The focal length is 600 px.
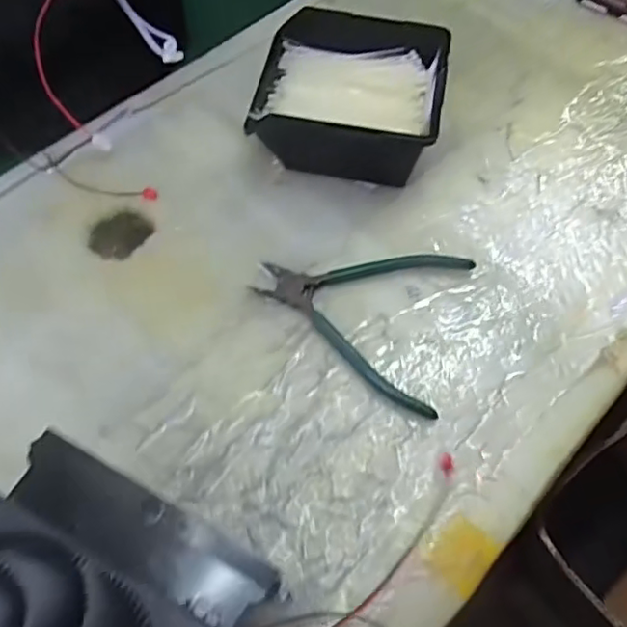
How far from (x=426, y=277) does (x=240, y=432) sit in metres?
0.170

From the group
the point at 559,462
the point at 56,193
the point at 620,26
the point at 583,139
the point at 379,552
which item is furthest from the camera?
the point at 620,26

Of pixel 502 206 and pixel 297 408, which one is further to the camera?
pixel 502 206

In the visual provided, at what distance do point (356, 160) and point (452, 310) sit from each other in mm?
136

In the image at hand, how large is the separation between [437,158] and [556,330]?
169 millimetres

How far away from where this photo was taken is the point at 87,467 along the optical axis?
281mm

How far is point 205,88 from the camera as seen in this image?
1.590 feet

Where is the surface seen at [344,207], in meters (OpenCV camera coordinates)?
(0.023, -0.078, 0.451)

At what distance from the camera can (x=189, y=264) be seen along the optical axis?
0.426 meters

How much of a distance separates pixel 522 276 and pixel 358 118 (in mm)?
164

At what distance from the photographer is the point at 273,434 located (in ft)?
1.185

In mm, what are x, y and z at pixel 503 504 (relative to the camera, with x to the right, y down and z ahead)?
(110, 111, 344)

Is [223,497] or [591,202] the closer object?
[223,497]

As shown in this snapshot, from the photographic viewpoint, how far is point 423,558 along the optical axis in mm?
323

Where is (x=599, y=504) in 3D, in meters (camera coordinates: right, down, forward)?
(0.420, 0.280, 0.868)

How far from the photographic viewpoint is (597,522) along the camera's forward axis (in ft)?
2.865

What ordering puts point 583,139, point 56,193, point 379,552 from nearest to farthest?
point 379,552
point 56,193
point 583,139

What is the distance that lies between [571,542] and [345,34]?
0.788 meters

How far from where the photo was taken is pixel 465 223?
17.69 inches

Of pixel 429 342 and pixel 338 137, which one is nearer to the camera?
pixel 429 342

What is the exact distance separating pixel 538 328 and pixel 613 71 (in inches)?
11.11

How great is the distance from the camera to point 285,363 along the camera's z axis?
1.266 feet

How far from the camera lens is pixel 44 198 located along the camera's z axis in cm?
44.0
